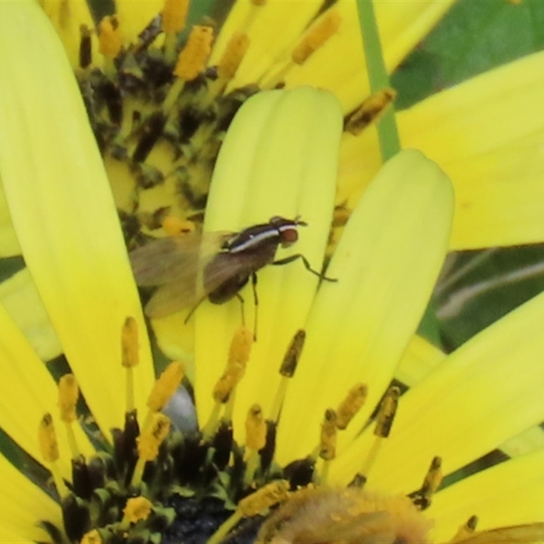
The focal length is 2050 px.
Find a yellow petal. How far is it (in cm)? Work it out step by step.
Position in the image: (258, 193)
Endpoints: (236, 427), (296, 90)
Size in the image = √((296 − 236)² + (427 − 90)²) = 342 px
Actual size ≈ 1.6 cm
Depth = focal length × actual size ÷ size in the image = 2050 × 1.6 ÷ 342 = 9.6 cm
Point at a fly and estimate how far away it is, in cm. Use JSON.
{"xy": [211, 264], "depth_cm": 9.4}
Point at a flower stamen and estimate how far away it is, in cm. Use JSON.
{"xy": [229, 379], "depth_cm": 9.1}
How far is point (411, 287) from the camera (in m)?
0.098
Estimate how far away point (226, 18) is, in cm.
10.8
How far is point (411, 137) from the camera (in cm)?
10.5
